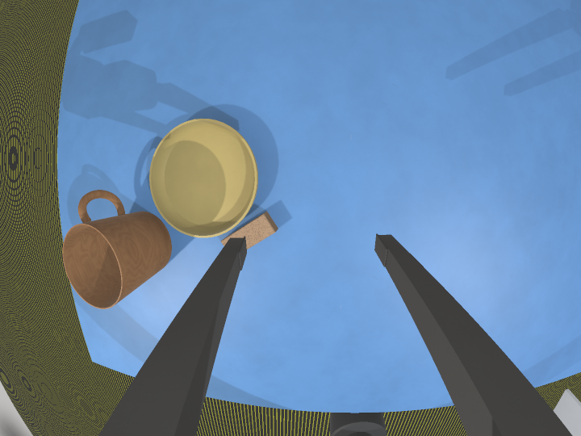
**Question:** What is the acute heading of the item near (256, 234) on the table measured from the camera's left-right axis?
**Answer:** approx. 32°

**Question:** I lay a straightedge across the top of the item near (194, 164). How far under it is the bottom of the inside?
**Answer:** approx. 2.0 centimeters

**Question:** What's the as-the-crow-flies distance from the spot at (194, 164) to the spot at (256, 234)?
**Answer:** approx. 11.0 centimeters

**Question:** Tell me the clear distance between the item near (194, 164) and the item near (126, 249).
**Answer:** approx. 1.8 centimeters

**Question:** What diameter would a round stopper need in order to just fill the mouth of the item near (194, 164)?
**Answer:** approx. 12.6 centimeters

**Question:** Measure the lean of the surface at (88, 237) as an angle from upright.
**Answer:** approx. 2°

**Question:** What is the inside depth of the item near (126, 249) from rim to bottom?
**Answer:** approx. 10.5 centimeters

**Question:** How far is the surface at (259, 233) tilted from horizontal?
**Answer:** approx. 0°

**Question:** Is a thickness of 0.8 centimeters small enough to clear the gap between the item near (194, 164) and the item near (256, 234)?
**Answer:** no

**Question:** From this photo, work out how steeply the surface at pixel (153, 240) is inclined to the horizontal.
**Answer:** approx. 88°

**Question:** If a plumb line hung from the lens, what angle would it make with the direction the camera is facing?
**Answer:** approx. 12°

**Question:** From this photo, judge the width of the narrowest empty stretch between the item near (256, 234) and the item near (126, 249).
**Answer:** approx. 7.5 centimeters

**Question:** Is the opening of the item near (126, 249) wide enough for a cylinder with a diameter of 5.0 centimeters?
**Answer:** yes

